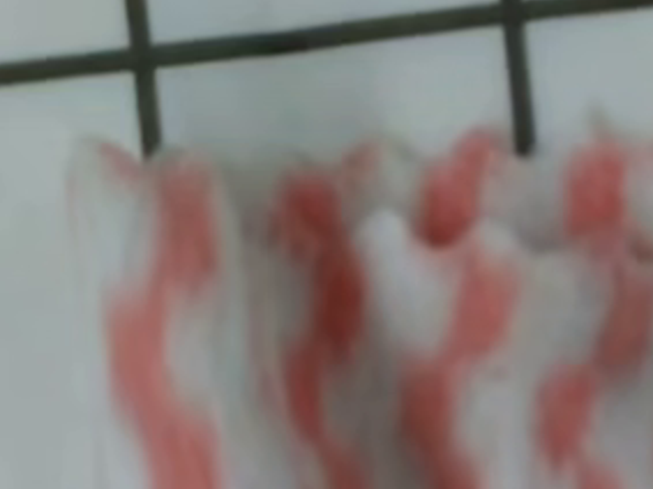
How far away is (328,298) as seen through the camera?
14.6 centimetres

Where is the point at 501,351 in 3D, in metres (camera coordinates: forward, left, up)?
(0.148, -0.018, -0.011)

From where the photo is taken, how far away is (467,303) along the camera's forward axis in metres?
0.148

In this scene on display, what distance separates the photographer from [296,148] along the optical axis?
152mm

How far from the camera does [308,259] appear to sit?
14.7cm

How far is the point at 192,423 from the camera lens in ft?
0.466

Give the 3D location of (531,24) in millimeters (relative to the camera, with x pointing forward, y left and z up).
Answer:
(157, -22, 23)

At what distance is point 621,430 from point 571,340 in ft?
0.035

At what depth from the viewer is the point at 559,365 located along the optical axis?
5.86 inches

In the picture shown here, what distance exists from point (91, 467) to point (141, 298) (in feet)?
0.064

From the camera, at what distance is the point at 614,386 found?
0.150 meters

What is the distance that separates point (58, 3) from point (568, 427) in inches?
2.76

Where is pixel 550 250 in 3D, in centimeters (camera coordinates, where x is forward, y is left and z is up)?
(15.1, -2.3, -0.1)

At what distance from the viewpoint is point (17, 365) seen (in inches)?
5.80

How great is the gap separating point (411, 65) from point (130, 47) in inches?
1.19

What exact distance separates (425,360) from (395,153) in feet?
0.074

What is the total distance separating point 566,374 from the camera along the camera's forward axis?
0.149m
